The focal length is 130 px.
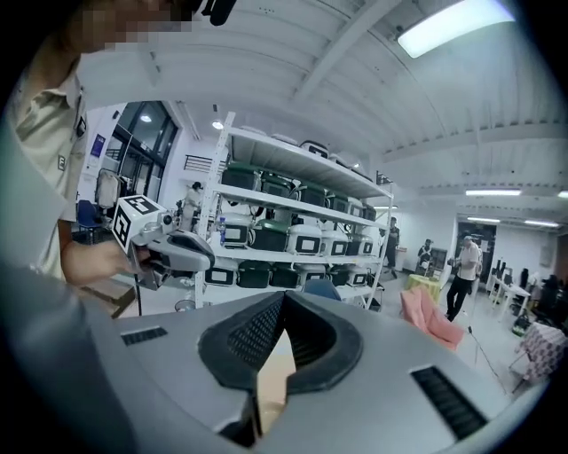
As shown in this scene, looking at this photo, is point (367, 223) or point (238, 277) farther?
point (367, 223)

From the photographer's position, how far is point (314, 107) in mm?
1479

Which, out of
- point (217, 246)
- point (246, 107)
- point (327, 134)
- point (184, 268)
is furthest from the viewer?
point (327, 134)

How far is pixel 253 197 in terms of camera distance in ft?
2.900

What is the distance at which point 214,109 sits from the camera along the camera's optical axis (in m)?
3.689

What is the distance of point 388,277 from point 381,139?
12.625 ft

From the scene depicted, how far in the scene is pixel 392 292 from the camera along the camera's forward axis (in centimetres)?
258.3

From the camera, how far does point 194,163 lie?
19.079ft

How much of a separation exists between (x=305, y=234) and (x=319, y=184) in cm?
90.3

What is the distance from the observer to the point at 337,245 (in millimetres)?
1232

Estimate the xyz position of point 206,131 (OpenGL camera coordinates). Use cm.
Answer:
(-393.6, 459.4, -520.0)

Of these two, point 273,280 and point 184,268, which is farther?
point 273,280

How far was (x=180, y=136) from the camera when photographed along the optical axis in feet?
15.045

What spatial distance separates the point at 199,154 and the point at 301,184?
7365 millimetres

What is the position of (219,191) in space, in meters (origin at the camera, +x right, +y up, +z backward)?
(-0.436, 0.216, -0.806)

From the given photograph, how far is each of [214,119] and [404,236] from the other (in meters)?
8.733

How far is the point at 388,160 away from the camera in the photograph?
1985 millimetres

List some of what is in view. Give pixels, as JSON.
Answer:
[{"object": "shelves", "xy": [292, 222]}]
